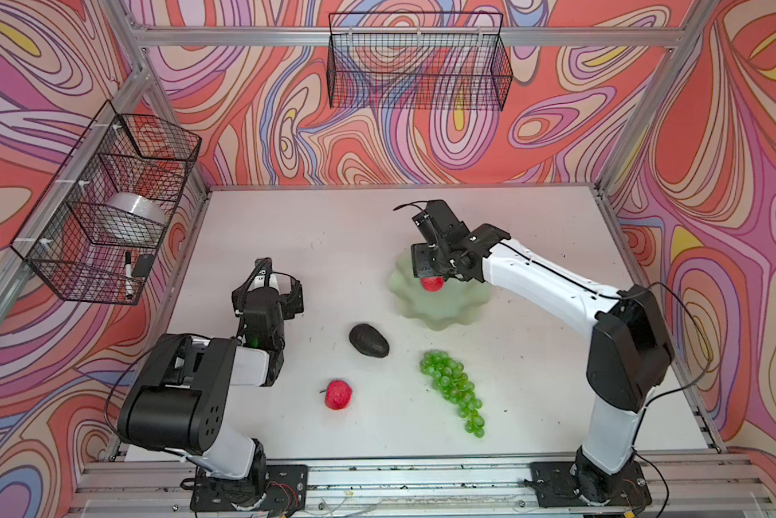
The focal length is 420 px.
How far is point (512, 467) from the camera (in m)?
0.786
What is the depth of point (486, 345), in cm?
95.0
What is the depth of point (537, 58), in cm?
99.9
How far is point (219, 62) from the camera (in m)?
0.977
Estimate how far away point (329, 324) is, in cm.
95.3
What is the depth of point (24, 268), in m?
0.615
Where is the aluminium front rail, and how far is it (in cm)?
(102, 486), 75.7 cm
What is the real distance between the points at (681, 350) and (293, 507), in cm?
89.5
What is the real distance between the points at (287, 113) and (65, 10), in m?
0.475
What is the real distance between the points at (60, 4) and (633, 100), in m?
1.251
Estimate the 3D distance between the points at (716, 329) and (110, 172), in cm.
122.8
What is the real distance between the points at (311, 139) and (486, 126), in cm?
48.0
